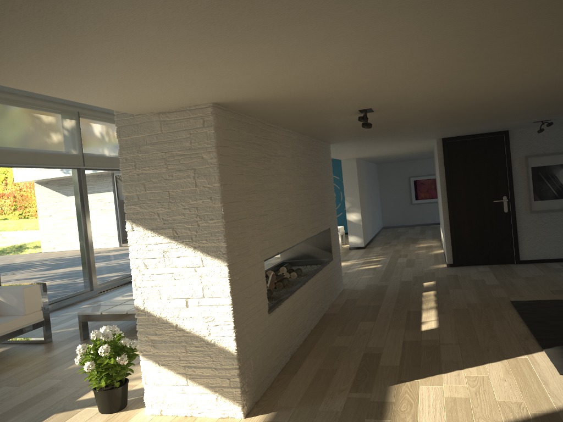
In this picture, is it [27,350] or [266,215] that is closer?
[266,215]

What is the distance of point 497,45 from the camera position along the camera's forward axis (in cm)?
228

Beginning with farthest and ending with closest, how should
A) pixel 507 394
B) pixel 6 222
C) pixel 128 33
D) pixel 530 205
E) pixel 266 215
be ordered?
1. pixel 530 205
2. pixel 6 222
3. pixel 266 215
4. pixel 507 394
5. pixel 128 33

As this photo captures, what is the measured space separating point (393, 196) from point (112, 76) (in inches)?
517

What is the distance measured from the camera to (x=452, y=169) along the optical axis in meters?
7.33

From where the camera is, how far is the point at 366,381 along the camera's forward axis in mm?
3396

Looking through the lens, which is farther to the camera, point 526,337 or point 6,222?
point 6,222

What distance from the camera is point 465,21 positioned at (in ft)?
6.13

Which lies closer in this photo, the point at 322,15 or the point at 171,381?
the point at 322,15

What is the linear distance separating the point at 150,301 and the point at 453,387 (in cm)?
204

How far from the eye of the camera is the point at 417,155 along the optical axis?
38.2ft

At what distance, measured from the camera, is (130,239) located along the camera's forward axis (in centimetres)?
318

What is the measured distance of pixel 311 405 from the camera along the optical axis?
3.11 metres

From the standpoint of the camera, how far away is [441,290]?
19.3 ft

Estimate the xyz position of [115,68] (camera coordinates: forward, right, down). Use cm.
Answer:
(205, -70, -57)

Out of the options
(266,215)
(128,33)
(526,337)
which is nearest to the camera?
(128,33)

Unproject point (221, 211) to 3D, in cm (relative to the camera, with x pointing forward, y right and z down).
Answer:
(298, -36, 4)

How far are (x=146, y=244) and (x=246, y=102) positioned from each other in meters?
1.11

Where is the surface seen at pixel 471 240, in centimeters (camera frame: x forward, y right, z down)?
(730, 284, 54)

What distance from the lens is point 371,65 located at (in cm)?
243

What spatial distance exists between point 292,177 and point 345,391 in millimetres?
1999

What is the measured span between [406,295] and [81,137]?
5.57m

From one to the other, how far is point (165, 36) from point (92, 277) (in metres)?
6.87
